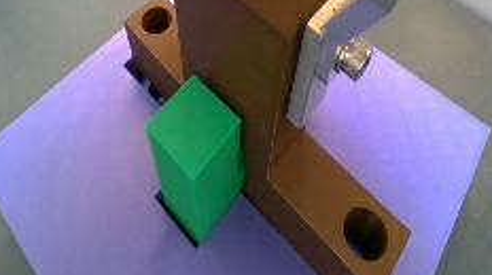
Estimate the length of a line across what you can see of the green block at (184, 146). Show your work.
Real size ≈ 5.8 cm
Edges: (153, 115), (234, 196)
Size in the image = √((234 − 153)² + (196 − 115)²) = 115 px
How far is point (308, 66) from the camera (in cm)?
12.0
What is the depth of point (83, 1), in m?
0.348
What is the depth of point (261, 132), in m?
0.151
